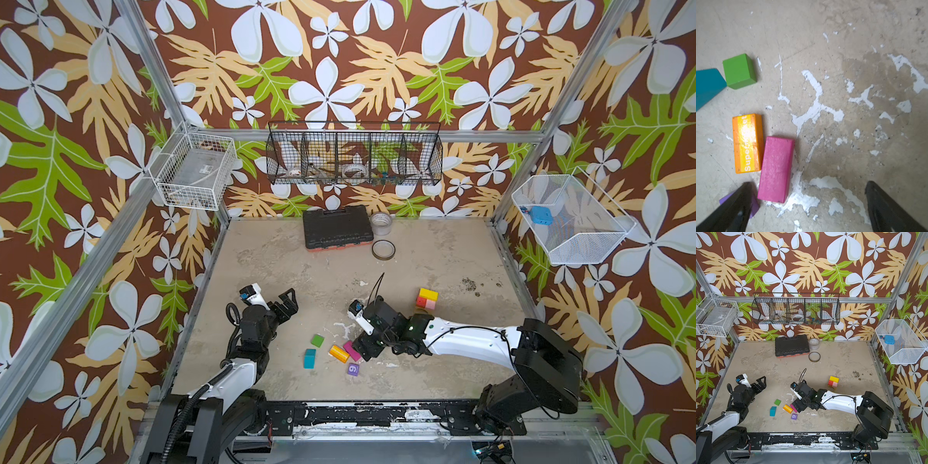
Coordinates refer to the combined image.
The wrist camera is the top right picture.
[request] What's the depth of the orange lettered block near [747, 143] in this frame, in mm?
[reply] 141 millimetres
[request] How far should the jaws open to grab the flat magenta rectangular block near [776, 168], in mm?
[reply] 31 millimetres
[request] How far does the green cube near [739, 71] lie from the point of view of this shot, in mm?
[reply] 151 millimetres
